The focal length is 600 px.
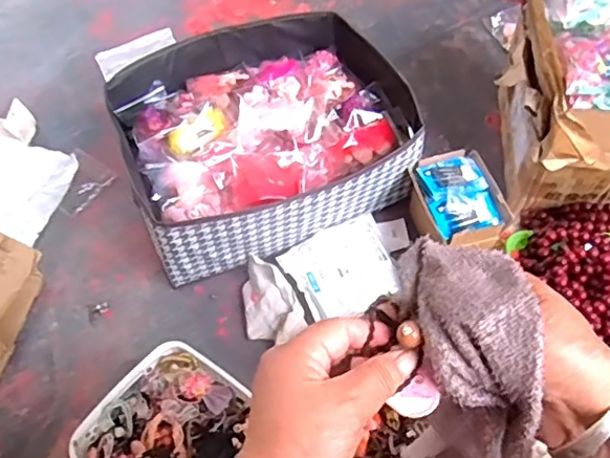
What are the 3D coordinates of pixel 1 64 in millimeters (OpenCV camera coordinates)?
(-628, -340, 1251)

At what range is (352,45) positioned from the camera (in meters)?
0.981

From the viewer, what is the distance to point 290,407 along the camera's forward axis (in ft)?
0.934

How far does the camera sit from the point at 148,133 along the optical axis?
3.036 ft

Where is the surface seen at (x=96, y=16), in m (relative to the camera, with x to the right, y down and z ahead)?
(-0.460, -0.470, 1.342)

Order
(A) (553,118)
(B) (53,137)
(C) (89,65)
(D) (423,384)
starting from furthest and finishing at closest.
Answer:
(C) (89,65)
(B) (53,137)
(A) (553,118)
(D) (423,384)

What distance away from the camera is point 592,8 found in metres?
0.757

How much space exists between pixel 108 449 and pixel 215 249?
0.959 feet

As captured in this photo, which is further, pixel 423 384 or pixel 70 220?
pixel 70 220

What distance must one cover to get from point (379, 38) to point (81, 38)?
2.081ft

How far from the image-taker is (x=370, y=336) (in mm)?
337

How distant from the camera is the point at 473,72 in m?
1.181

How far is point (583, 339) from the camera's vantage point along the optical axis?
0.999 feet

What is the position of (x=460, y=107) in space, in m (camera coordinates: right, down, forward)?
(0.287, -0.224, 1.119)

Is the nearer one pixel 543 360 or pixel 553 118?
pixel 543 360

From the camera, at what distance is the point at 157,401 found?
0.769 m

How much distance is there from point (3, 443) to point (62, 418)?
0.080m

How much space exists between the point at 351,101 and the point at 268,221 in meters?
0.274

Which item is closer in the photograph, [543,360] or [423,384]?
[543,360]

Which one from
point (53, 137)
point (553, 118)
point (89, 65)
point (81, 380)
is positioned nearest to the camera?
point (553, 118)

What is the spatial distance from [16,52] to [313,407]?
1.248 m

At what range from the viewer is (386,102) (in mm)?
968

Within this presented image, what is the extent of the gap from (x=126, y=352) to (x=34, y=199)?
13.46 inches
